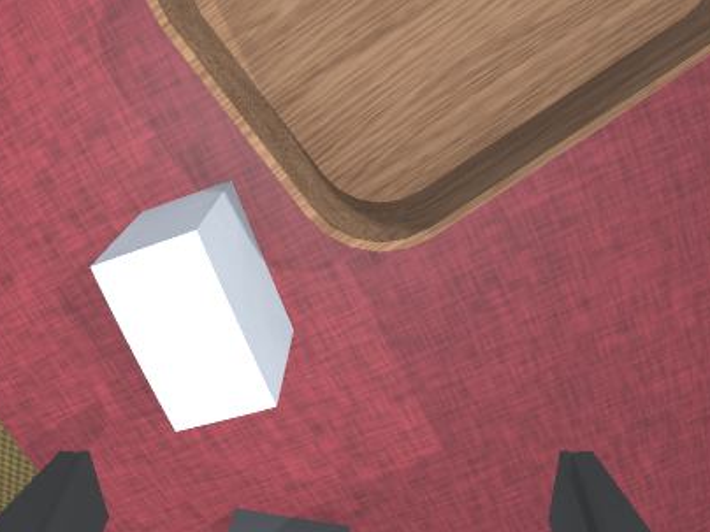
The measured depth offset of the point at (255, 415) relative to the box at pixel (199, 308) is 12.5 cm.
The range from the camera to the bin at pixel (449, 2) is 34.6 cm.
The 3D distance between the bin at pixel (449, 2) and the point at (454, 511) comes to 34.4 cm.
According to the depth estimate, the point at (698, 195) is 38.5 cm from the camera.
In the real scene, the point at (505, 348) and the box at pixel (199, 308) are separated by 19.8 cm, point to point.
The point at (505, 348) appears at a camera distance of 42.8 cm.
